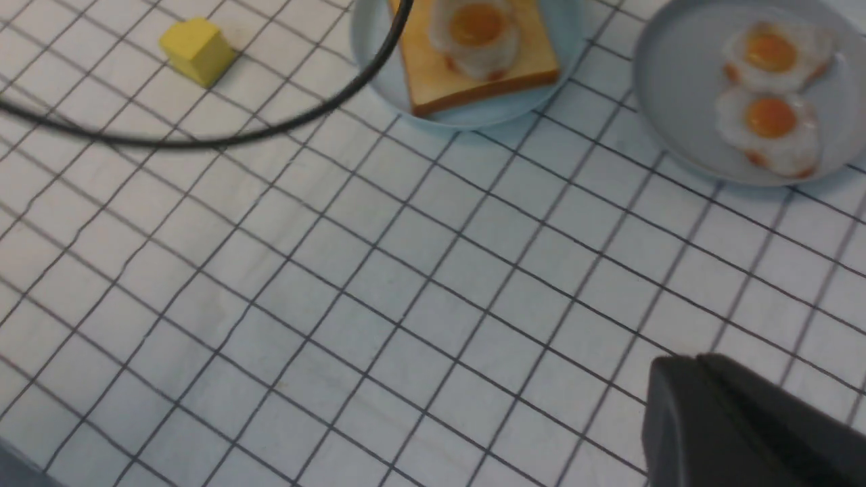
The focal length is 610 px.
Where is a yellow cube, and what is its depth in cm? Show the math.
Location: (193, 42)
Opposite edges: (178, 70), (217, 28)
Size in pixels = √((217 − 178)² + (70 − 28)²) = 57 px
Physical size ≈ 4.8 cm
Depth = focal length × physical size ÷ size in pixels = 610 × 4.8 ÷ 57 = 51.4 cm
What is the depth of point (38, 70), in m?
0.51
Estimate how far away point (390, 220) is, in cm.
45.6
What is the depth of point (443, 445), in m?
0.40
